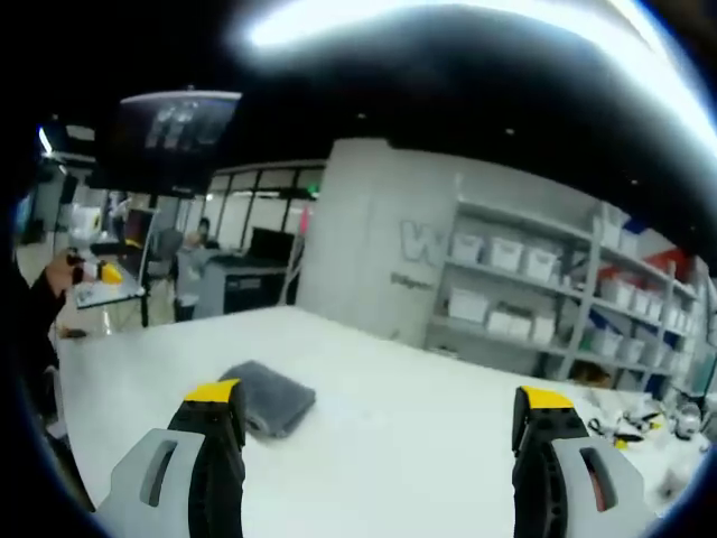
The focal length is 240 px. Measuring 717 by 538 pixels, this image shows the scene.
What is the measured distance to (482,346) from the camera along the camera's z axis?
2.464 m

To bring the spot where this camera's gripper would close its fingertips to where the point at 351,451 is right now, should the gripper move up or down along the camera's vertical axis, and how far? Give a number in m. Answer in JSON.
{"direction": "down", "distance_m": 0.274}

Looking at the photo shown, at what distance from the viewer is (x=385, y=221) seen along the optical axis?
2831mm

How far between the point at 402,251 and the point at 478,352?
149.6 cm

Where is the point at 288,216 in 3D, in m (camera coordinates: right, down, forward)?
(-1.473, -1.087, 3.800)

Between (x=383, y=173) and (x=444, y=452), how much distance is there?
2.910m

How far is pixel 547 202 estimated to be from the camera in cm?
221.5

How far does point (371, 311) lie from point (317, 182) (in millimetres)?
2335

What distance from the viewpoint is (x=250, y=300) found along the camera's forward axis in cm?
239.2

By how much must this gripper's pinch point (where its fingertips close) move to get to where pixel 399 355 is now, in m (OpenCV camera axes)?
(0.091, 0.253, 0.802)

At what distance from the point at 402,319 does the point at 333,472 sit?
8.305 feet

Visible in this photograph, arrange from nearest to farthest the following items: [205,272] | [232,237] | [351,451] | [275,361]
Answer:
1. [351,451]
2. [275,361]
3. [205,272]
4. [232,237]

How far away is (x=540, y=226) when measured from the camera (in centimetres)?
186.7

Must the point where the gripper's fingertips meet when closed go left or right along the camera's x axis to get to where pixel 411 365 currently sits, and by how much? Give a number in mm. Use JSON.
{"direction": "right", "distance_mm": 130}

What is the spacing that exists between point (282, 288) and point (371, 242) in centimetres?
126.7

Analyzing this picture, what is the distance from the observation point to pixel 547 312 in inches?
87.53

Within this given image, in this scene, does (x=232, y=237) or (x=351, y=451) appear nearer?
(x=351, y=451)

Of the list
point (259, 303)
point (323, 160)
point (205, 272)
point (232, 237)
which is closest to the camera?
point (205, 272)

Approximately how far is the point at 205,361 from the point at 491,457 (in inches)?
29.58

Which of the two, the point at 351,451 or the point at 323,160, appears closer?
the point at 351,451

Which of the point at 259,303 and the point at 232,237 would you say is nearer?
the point at 259,303

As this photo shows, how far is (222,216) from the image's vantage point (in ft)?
13.969

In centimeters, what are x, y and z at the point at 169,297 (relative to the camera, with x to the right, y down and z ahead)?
(-258.7, 22.1, 217.1)

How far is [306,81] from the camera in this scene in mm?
1873

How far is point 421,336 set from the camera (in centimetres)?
273.2

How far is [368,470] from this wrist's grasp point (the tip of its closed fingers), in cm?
34.8

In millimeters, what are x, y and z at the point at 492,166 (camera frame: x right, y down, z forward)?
(1461, -1406, 2438)
